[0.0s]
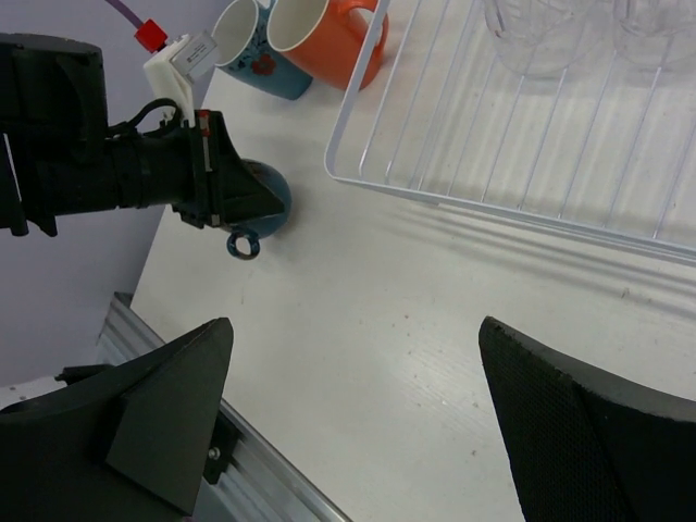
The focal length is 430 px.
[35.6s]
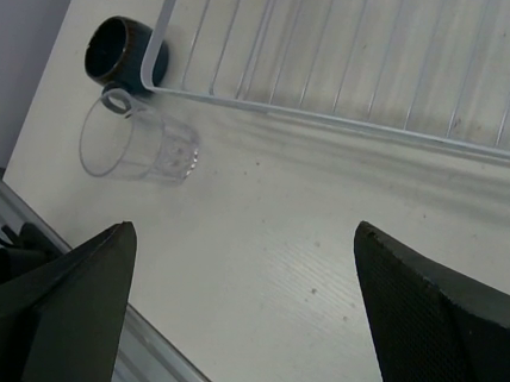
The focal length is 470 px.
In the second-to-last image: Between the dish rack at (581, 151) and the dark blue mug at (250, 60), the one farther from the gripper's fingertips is the dark blue mug.
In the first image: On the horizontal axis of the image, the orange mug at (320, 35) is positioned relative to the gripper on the left.
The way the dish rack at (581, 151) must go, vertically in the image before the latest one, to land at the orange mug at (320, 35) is up.
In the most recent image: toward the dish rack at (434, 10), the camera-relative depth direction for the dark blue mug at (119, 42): closer
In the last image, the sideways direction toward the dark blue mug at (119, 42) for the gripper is left.
